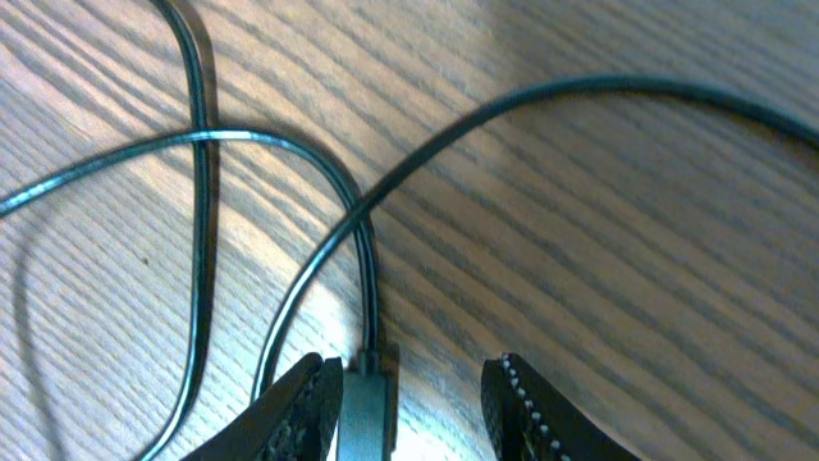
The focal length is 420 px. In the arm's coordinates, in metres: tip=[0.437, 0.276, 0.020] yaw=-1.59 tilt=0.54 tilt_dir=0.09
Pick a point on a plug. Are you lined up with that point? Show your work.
Plug: at (367, 409)
Where the gripper would land: (415, 352)
Gap right in the image ≈ -0.013 m
Gap up in the image ≈ -0.014 m
Image right, in the arm's axes = (cos(yaw), sin(yaw)) = (cos(-1.59), sin(-1.59)) = (-0.019, -1.000)
Image up, in the arm's axes = (-sin(yaw), cos(yaw)) = (1.000, -0.019)
Move = gap right × image right + gap up × image up = -0.013 × (-0.019, -1.000) + (-0.014) × (1.000, -0.019) = (-0.014, 0.013) m
Goal = tip + move = (0.437, 0.276) + (-0.014, 0.013) = (0.423, 0.289) m
Length of the move = √((-0.014)² + 0.013²) = 0.019 m
Lined up (within 0.02 m)? 0.019 < 0.02, so yes
